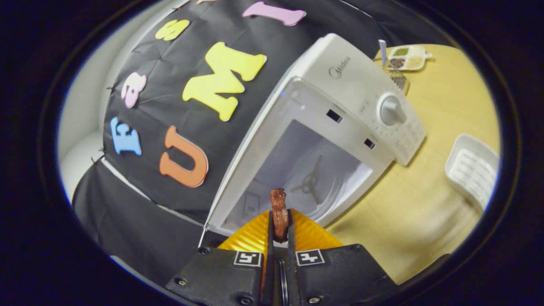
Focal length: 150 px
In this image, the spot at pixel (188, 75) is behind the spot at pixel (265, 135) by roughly 14.5 inches.
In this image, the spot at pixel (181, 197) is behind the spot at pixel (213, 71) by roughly 8.0 inches.
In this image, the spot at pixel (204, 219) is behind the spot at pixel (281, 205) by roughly 26.3 inches.
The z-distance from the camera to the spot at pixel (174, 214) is 27.5 inches.
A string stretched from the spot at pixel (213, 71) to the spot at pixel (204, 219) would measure 37.7 inches.
